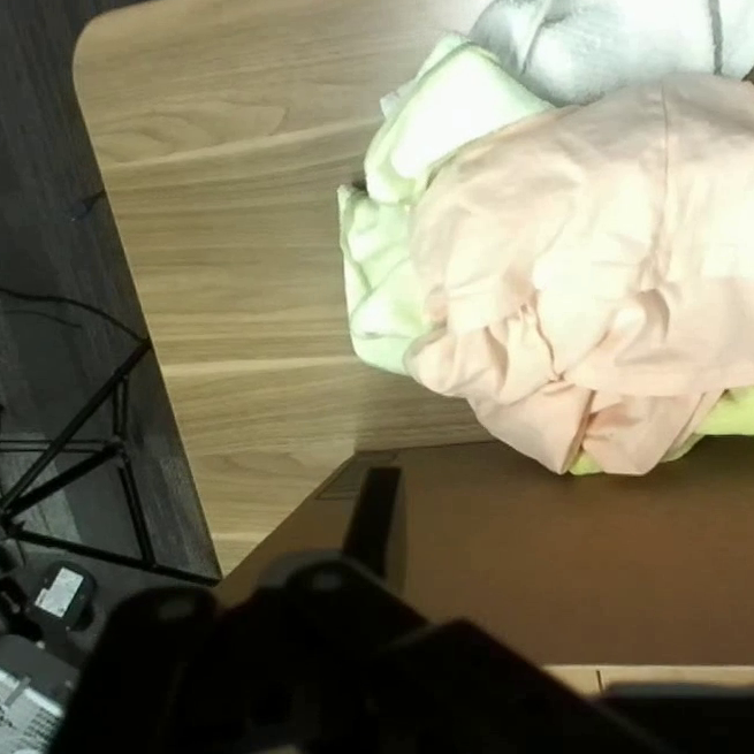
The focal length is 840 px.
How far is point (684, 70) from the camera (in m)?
0.505
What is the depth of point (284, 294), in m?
0.667
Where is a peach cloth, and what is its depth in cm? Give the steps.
Position in the image: (652, 259)
Opposite edges: (564, 109), (698, 422)
Size in pixels = √((698 − 564)² + (422 − 109)²) = 340 px
True size ≈ 20.0 cm
Distance from the camera = focal length × true size / size in pixels = 840 × 20.0 / 340 = 49.4 cm
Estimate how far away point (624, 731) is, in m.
0.078
